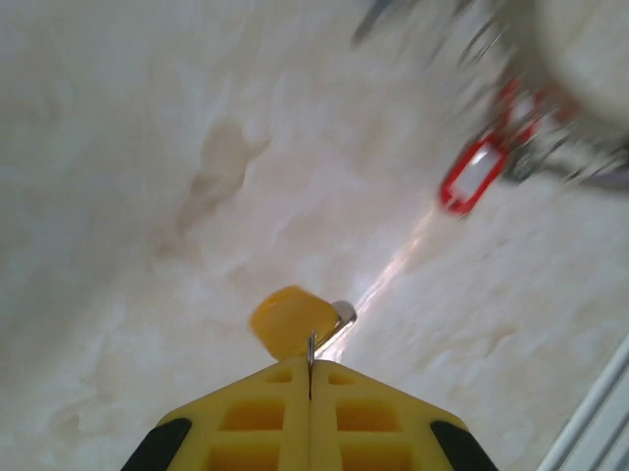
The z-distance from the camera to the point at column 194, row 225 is 18.8 centimeters.
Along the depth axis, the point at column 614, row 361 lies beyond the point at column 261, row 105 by 6.9 centimeters.
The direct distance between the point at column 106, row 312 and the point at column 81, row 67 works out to 11.3 centimeters.
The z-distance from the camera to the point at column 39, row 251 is 17.4 centimeters.
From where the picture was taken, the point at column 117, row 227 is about 18.1 centimeters away.
